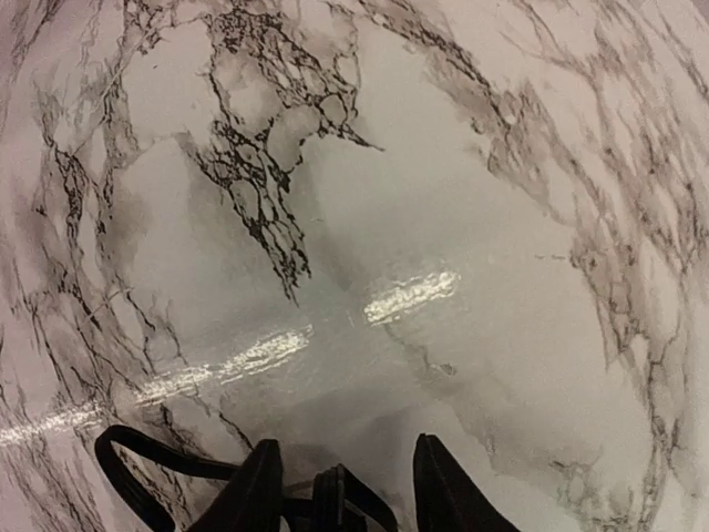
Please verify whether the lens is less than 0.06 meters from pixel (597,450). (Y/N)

N

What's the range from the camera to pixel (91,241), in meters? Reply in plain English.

Pixel (91,241) lies at roughly 0.122 meters from the camera.

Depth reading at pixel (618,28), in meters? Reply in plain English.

The range from the camera to pixel (618,28) is 0.137 meters.

